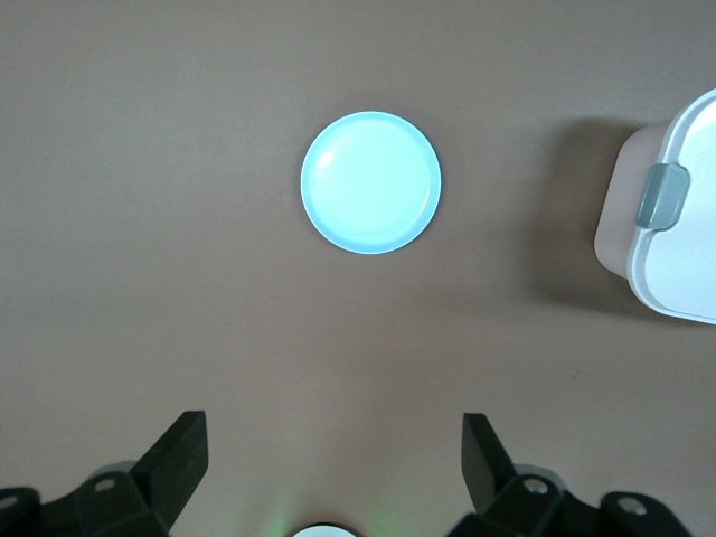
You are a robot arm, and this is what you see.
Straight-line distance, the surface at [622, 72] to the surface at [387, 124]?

approx. 30.8 centimetres

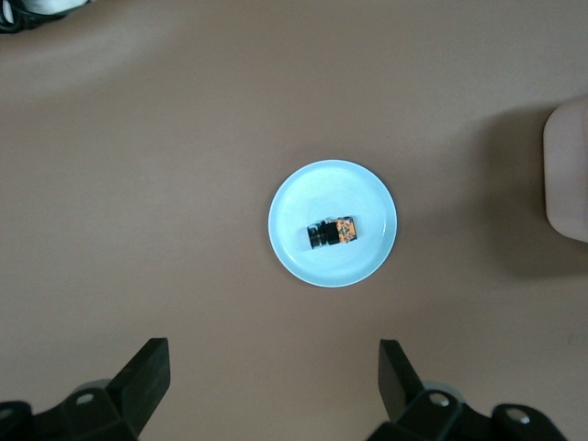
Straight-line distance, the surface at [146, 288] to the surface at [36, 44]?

approx. 39.2 centimetres

